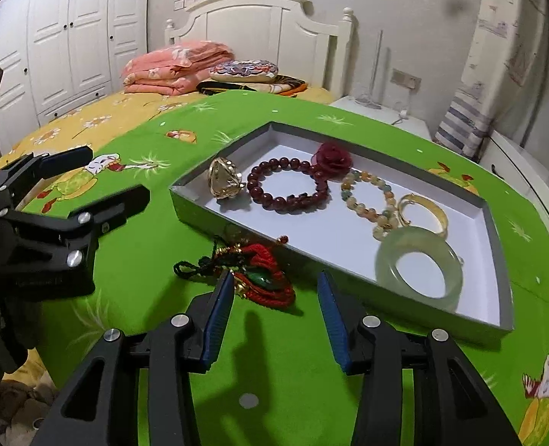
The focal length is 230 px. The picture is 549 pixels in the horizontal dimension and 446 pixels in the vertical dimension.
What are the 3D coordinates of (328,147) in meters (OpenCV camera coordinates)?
(0.059, -0.083, 0.244)

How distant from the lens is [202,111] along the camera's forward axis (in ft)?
1.30

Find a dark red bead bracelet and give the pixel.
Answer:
(285, 184)

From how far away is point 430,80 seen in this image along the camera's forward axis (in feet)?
3.00

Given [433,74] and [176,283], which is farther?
[433,74]

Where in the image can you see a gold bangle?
(425, 211)

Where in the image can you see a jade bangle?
(419,268)

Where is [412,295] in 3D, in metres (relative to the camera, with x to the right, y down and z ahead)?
(0.081, 0.043, 0.117)

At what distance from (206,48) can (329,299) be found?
1.61 meters

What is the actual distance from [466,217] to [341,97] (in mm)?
1266

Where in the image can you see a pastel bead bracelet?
[370,200]

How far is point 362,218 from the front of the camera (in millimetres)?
203

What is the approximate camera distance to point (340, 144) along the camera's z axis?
25.6 centimetres

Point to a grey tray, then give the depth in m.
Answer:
(476,259), 0.170 m

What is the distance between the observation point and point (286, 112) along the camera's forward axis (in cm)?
40.3

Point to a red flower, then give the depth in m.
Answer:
(333, 156), 0.236 m

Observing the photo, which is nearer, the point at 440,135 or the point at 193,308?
the point at 193,308

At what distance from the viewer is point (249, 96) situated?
18.77 inches

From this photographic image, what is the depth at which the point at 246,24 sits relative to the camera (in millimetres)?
1143

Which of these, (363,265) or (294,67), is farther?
(294,67)

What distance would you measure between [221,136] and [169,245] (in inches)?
7.72

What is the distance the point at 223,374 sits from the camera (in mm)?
111

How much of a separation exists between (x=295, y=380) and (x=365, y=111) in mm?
1183
